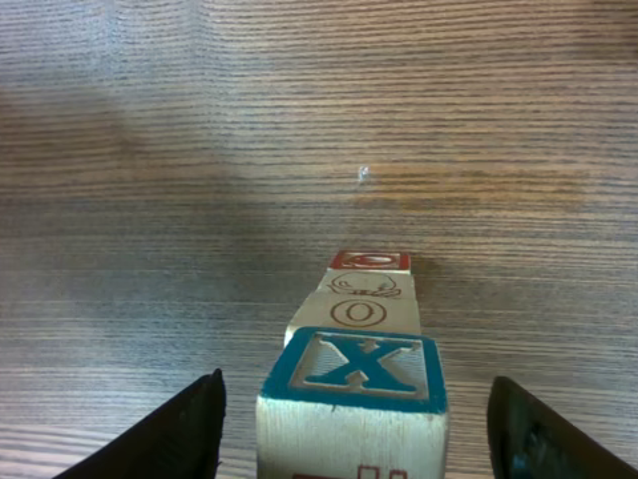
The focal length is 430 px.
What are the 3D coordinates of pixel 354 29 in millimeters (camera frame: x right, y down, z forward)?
(14, -81, 166)

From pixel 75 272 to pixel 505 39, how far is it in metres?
0.213

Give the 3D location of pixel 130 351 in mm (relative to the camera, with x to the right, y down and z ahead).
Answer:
(-89, 54, 214)

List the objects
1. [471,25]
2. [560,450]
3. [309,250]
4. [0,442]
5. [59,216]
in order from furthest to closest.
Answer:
[0,442] → [59,216] → [309,250] → [471,25] → [560,450]

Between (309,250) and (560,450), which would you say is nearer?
(560,450)

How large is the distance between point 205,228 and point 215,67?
0.221 feet

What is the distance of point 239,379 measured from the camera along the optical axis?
206 millimetres

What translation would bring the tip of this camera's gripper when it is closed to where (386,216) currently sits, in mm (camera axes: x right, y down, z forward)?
(20, -44, 83)

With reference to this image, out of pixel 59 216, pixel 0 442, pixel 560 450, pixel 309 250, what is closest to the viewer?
pixel 560 450

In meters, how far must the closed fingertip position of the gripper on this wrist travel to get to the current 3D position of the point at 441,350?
0.101

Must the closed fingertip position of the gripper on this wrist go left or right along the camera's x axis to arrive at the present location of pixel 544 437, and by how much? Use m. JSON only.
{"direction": "right", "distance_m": 0.027}

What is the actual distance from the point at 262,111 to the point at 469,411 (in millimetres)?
158

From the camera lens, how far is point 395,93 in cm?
16.7

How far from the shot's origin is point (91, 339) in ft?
0.713

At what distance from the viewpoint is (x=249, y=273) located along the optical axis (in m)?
0.194

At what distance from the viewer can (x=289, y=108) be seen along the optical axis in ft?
0.580

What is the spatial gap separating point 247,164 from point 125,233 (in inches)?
2.62

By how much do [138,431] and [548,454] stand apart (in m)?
0.064

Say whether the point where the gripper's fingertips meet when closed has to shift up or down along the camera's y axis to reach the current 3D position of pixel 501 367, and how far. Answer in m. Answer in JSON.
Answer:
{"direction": "down", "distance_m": 0.021}

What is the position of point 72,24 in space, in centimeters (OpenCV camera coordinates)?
(-10.3, -9.0, 18.8)

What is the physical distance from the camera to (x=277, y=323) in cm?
19.7

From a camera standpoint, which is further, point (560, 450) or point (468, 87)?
point (468, 87)

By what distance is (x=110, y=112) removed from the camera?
0.632 feet

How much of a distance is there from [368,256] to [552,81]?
96 millimetres

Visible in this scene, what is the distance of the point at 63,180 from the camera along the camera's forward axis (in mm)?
203

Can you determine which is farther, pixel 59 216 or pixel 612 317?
pixel 59 216

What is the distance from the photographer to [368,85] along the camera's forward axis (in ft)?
0.554
